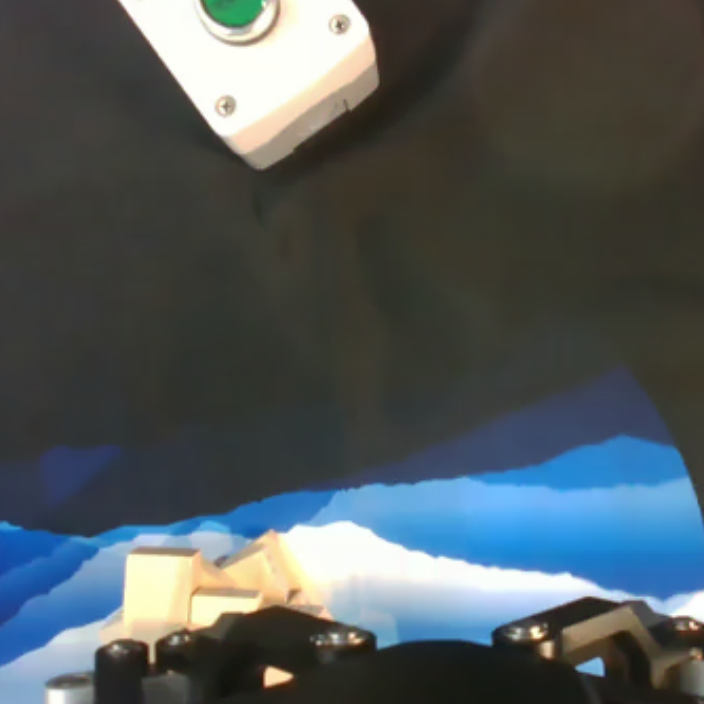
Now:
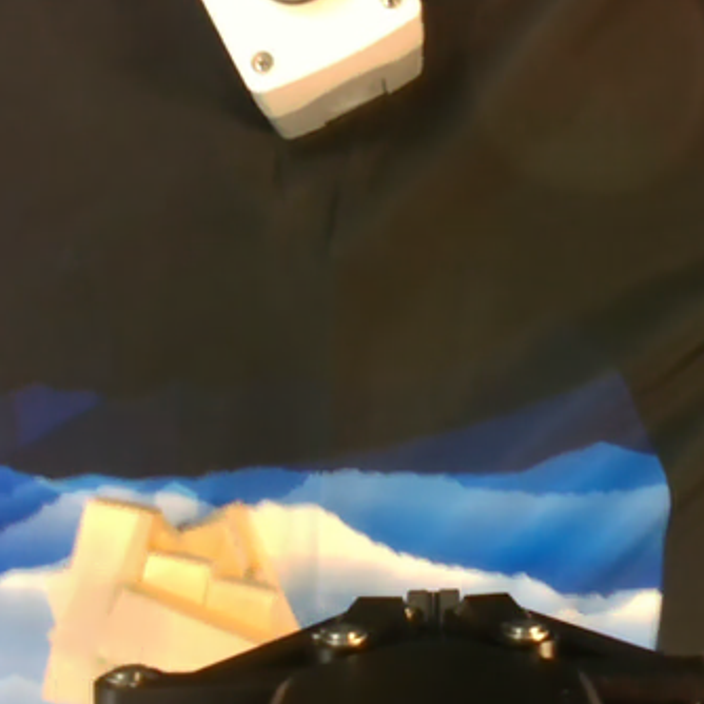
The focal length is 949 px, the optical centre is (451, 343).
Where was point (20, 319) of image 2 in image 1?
[30, 386]
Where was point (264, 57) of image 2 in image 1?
[227, 101]
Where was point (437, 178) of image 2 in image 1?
[414, 185]
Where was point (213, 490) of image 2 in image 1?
[245, 522]
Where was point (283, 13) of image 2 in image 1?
[237, 54]
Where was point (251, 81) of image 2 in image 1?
[217, 125]
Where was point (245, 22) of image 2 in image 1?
[203, 68]
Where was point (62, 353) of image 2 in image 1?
[77, 413]
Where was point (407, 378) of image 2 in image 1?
[415, 385]
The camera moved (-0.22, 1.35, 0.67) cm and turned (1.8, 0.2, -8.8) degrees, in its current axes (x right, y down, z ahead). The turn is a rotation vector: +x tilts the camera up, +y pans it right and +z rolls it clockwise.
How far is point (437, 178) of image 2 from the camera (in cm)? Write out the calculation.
Match in image 1: (414, 185)
Lens distortion: small
With the camera's turn undone = (414, 185) rotated by (-1.8, -0.2, 8.8) degrees = (433, 211)
Disparity in y = 211 - 178 = 33 px
Pixels from centre = 211 - 343 = -132 px
Depth = (focal length × move down - pixels from centre × move ahead) / disparity = (949 × 1.35 - (-132) × 0.67) / 33 = (1281.15 - (-88.44)) / 33 = 1369.59 / 33 = 41.5 cm
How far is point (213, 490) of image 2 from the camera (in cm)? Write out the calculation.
Match in image 1: (245, 522)
Lens distortion: small
With the camera's turn undone = (245, 522) rotated by (-1.8, -0.2, 8.8) degrees = (213, 519)
Disparity in y = 519 - 490 = 29 px
Pixels from centre = 519 - 343 = 176 px
Depth = (focal length × move down - pixels from centre × move ahead) / disparity = (949 × 1.35 - 176 × 0.67) / 29 = (1281.15 - 117.92) / 29 = 1163.23 / 29 = 40.1 cm
